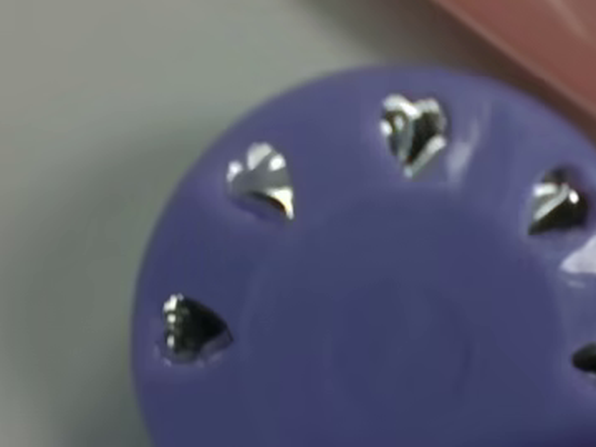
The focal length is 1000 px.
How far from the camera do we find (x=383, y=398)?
0.431ft

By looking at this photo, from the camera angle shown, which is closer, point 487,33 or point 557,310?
point 557,310

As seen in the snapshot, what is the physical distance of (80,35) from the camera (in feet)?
0.587

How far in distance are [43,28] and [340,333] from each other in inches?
3.29

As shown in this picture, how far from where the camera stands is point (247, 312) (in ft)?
0.436

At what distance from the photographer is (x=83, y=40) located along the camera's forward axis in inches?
7.04

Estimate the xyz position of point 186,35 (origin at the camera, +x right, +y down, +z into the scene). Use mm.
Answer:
(-20, -33, 179)

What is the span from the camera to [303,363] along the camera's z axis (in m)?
0.132

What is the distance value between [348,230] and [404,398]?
0.077 ft

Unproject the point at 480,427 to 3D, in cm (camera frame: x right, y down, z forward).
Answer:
(2.4, 2.7, 13.1)

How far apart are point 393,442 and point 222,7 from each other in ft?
0.285

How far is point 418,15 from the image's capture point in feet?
0.586

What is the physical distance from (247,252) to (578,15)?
8.6 centimetres

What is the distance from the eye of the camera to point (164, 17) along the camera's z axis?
179 mm

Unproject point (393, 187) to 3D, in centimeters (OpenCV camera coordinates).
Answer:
(1.3, -0.5, 13.2)

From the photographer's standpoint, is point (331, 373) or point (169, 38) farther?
point (169, 38)

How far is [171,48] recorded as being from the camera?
179 mm

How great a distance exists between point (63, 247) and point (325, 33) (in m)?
0.059

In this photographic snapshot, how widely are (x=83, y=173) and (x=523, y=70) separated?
7.9cm

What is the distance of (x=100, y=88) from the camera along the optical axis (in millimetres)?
178
